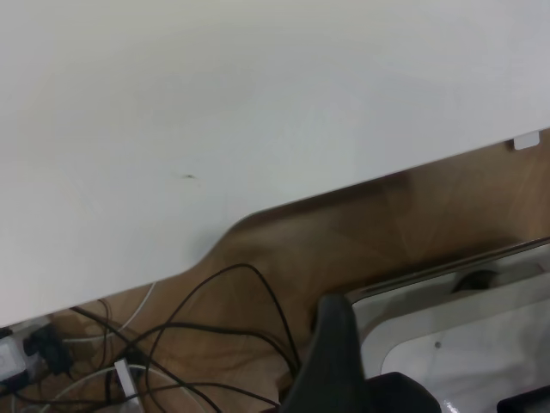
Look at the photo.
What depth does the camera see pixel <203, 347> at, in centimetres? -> Roughly 40.0 centimetres.
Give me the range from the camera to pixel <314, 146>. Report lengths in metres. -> Roughly 0.338 metres.
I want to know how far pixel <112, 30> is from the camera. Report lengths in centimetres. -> Roughly 33.0 centimetres.
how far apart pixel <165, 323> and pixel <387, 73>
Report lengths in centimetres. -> Roughly 23.9 centimetres.
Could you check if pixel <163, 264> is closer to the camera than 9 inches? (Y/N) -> N.
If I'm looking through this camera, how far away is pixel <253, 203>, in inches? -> Roughly 13.0 inches.
